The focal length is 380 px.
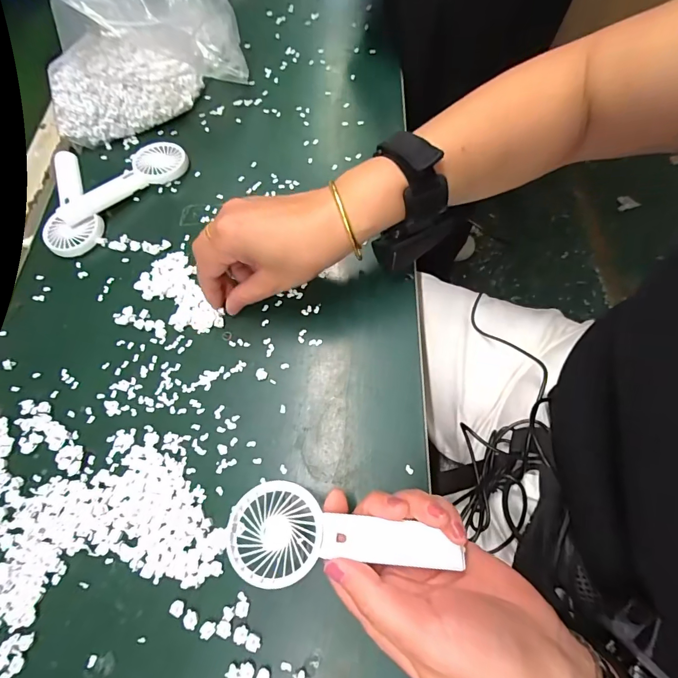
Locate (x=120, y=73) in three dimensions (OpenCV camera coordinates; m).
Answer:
(-0.249, -0.302, 0.437)

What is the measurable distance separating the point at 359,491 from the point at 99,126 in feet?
1.575

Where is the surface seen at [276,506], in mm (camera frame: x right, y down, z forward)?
(-40, 109, 250)

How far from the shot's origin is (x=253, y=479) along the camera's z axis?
0.964 ft

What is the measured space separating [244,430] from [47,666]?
194 millimetres

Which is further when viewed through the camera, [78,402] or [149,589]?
[78,402]

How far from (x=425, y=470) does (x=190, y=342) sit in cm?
22.7

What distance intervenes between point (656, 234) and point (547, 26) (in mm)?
1035

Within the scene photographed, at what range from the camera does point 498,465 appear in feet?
1.162

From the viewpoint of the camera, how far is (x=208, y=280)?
0.307 meters

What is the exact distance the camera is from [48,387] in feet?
1.106

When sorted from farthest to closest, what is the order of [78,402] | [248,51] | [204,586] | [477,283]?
[477,283] > [248,51] > [78,402] > [204,586]

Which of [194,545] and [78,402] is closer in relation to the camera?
[194,545]

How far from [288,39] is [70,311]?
17.30 inches

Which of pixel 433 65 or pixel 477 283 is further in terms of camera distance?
pixel 477 283

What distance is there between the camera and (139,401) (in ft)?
1.073

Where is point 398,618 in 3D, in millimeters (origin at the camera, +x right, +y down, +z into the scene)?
(30, 142, 196)

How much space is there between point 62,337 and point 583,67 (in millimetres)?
472

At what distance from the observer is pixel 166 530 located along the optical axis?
0.282 m

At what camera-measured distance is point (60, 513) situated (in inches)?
11.50

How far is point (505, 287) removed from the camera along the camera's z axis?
1.179m

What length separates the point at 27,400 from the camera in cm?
33.1

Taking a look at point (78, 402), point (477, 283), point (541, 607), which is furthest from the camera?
point (477, 283)
